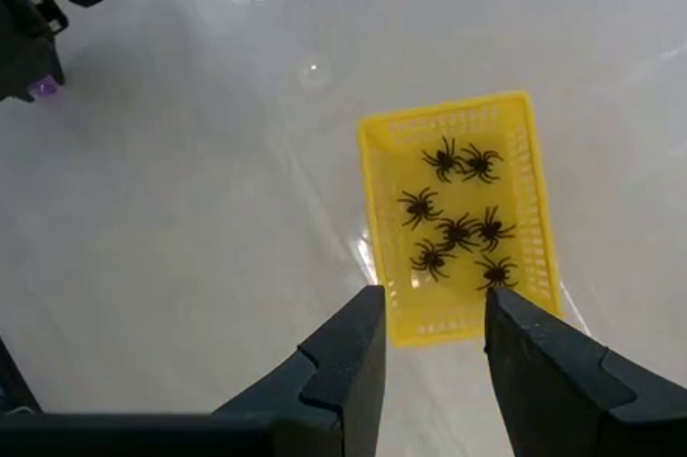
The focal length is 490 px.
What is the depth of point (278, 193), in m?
0.382
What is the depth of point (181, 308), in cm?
38.9
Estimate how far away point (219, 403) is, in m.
0.387
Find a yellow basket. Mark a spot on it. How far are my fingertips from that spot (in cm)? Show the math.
Where the fingertips would meet: pixel (447, 316), depth ≈ 10.9 cm
Yellow basket: pixel (458, 210), depth ≈ 36.7 cm
Ahead = object depth − fingertip depth = 36.7 − 10.9 = 25.8 cm
Right of the fingertips ≈ 3.3 cm
Down from the fingertips ≈ -3.5 cm
Straight-line distance = √(ahead² + right² + down²) = √(25.8² + 3.3² + (-3.5)²) = 26.2 cm
